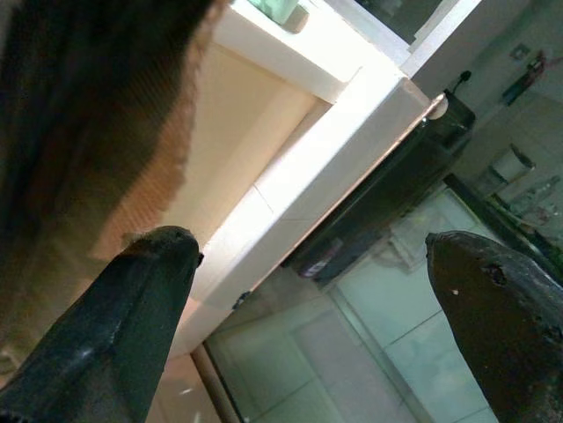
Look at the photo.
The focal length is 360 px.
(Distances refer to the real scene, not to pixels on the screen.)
[request] Point (495,329) and point (131,296): distance? Round it. Reply in plain English.
[reply] The distance is about 3in.
[request] Estimate the camera's range to point (217,356). Round it. Reply in plain English.
[reply] The depth is 38in.
[request] From the camera, how far is point (495,329)? Round it. Reply in plain English.
[reply] Approximately 3in.
[request] How big is the depth gap between point (459,290) and point (544,352)? Round it. Reply in plain English.
[reply] 1in.
[request] Range to point (171,318)? Round it. Reply in plain English.
[reply] 3in, roughly.
